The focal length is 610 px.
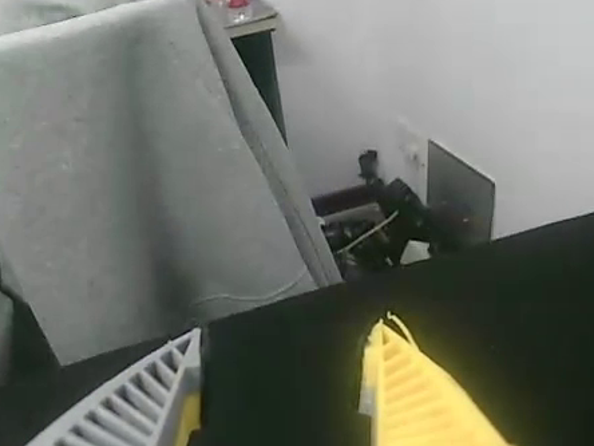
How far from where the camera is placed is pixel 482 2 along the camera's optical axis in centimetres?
119.7

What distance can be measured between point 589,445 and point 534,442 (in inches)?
1.21

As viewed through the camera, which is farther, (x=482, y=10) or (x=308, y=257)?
(x=482, y=10)

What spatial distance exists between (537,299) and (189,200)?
1.356ft

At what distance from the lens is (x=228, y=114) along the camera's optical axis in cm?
70.5

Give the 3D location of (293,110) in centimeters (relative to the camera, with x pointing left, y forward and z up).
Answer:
(1.2, 211.9, 39.0)

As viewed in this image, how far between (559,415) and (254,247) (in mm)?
444

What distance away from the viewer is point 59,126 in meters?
0.613

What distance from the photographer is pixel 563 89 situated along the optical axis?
3.554 ft

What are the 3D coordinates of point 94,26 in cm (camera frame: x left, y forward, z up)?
(20.4, 60.7, 19.8)

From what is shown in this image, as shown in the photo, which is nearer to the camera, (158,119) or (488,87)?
(158,119)

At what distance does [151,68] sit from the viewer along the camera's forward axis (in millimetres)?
656

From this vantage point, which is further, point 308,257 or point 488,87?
point 488,87

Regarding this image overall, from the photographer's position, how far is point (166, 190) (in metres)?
0.725

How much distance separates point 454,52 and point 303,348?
1037mm

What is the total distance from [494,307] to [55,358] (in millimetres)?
555

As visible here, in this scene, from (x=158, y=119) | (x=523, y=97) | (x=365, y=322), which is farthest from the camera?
(x=523, y=97)

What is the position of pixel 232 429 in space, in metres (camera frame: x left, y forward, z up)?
(0.045, 0.421, -0.144)

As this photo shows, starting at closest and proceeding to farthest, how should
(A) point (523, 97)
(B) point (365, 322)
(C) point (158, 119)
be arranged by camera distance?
(B) point (365, 322) < (C) point (158, 119) < (A) point (523, 97)

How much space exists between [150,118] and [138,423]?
2.033 feet

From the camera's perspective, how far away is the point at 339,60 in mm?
1840

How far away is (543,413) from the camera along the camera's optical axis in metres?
0.400

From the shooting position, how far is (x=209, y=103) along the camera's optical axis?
0.688 meters
